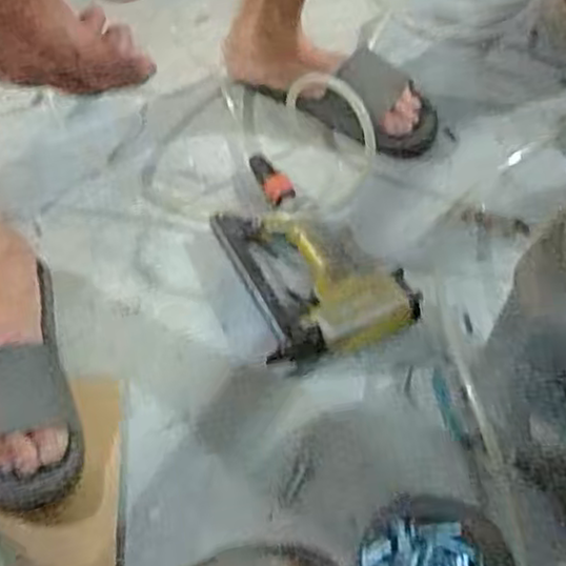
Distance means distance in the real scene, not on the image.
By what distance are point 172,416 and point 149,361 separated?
0.201 feet

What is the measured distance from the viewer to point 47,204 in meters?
0.80

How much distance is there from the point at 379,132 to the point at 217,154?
0.19 meters

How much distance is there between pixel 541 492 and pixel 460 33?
616 millimetres

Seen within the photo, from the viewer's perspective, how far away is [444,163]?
83.1cm

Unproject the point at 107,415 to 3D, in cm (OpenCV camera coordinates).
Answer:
(-15.2, 11.3, 64.8)

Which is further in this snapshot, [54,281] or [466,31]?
[466,31]

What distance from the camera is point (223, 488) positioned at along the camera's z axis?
61.5cm

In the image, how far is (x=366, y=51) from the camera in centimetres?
87.5

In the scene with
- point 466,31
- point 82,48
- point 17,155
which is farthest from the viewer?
point 466,31

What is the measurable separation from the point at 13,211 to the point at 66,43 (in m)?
0.49

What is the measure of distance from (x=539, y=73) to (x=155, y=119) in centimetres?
46.4

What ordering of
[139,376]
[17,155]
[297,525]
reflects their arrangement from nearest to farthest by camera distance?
[297,525]
[139,376]
[17,155]

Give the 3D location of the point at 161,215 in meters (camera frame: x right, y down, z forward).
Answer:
(-0.131, -0.074, 0.792)

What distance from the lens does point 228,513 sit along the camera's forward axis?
60.3 centimetres

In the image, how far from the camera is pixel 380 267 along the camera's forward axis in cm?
72.4

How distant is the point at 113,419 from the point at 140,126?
381 mm

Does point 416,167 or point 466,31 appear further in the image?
point 466,31

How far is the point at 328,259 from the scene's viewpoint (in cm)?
71.4

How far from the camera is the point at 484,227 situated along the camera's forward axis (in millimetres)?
763

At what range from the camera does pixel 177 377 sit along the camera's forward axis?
0.68 m

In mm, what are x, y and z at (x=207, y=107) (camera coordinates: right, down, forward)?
(-92, -213, 883)

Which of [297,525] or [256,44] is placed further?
[256,44]
